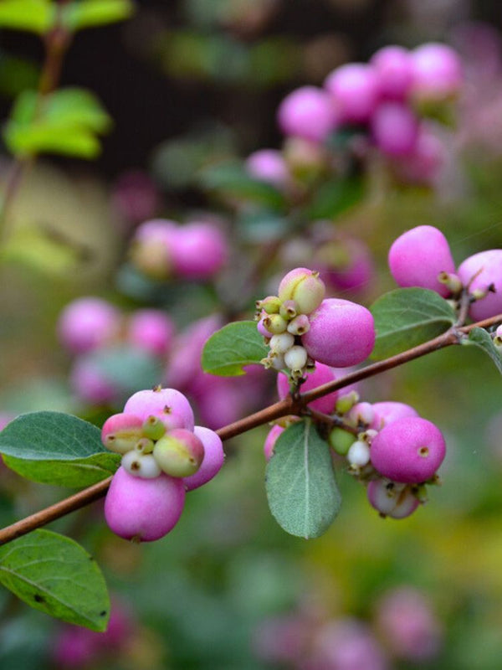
Prompt: Edge to edge, how wide is the small green leaflet located at column 302, row 482?
Response: about 1.0 cm

Prompt: Actual length of the small green leaflet located at column 302, row 482, please.
Response: about 1.7 cm

Prompt: how wide would u say the ripe pink berry located at column 143, row 506 is
Response: about 1.1 cm

Prompt: Give me the width of the snowberry located at column 408, row 450, please.
Response: about 1.0 cm

Prompt: how far away is the ripe pink berry located at column 143, row 506 from the camera in this shot
Response: about 18.6 cm

